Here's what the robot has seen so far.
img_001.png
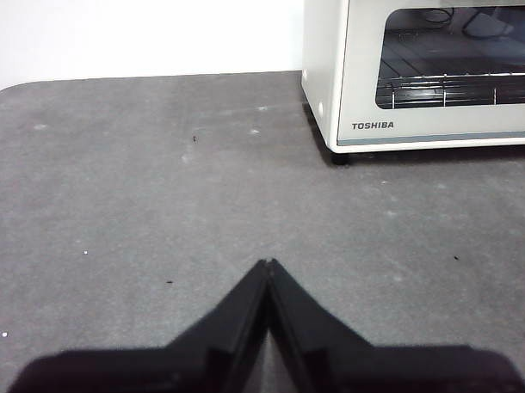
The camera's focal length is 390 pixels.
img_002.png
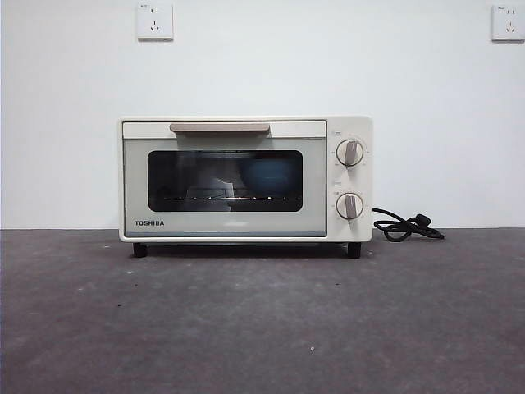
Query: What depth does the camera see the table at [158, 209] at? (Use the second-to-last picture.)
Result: 0.361 m
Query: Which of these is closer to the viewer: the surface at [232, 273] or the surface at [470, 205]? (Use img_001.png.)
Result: the surface at [232, 273]
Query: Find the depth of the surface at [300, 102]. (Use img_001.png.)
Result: 0.577 m
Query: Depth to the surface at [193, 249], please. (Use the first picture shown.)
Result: 0.316 m
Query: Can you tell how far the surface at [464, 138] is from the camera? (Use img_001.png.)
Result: 0.392 m
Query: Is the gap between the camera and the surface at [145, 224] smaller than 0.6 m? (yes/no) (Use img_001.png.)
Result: yes
